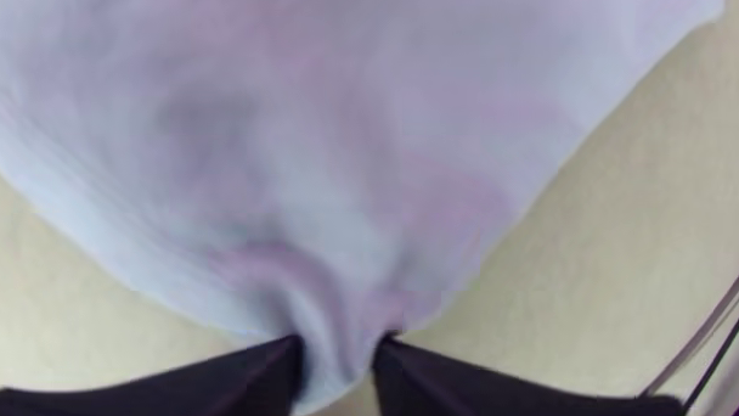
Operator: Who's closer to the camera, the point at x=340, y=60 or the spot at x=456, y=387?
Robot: The spot at x=456, y=387 is nearer the lens.
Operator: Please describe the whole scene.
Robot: Two dark gripper fingers at the bottom of the view are pinching a pale, purplish-white piece of fabric, which bunches up between them and spreads out toward the top. Behind it is a plain beige surface, and a few thin dark lines, perhaps cables, run along the lower right. The picture is fairly blurry.
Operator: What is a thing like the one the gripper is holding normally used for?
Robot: Possibly wiping or covering things.
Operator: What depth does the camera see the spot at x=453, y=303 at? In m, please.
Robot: It's 0.130 metres away.
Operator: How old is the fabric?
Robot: Can't tell from the photo.
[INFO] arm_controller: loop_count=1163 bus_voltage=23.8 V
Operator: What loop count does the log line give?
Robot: The log line gives a loop count of 1163.
